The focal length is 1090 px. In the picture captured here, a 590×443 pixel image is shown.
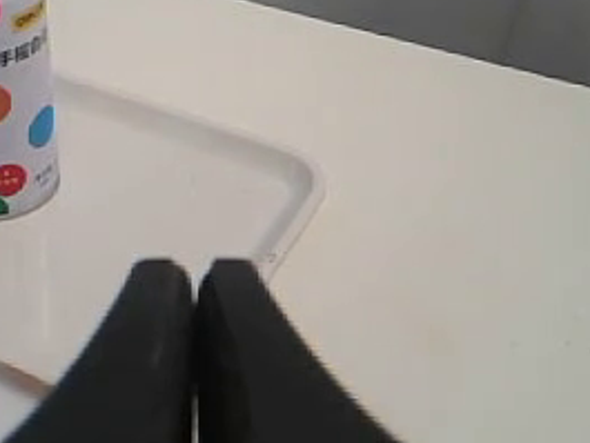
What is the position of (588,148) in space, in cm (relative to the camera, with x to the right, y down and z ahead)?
(16.3, -4.2, 63.6)

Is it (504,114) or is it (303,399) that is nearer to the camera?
(303,399)

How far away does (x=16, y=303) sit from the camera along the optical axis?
1.627ft

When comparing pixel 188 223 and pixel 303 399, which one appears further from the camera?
pixel 188 223

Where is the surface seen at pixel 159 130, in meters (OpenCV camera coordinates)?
(-0.075, -0.050, 0.605)

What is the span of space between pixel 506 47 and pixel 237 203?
40.1 centimetres

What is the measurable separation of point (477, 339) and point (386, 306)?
42 millimetres

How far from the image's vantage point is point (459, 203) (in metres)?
0.587

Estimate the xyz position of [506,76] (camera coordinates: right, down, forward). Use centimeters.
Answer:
(12.9, -8.9, 68.4)

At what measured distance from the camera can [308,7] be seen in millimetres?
911

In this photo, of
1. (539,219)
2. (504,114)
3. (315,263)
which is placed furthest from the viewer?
(504,114)

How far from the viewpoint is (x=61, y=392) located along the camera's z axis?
87 mm

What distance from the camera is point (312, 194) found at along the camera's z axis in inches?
22.39

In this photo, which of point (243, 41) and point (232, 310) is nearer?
point (232, 310)

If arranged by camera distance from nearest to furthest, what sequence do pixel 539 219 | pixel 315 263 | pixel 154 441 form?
pixel 154 441 → pixel 315 263 → pixel 539 219

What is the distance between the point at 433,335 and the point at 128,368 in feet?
1.412

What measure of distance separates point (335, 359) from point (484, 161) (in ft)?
0.575

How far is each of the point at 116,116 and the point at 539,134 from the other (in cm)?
24.0

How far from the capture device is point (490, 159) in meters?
0.620

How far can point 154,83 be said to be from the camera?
0.643m

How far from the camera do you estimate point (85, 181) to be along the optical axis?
566 mm

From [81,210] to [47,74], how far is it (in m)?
0.078

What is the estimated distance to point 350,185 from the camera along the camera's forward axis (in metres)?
0.588
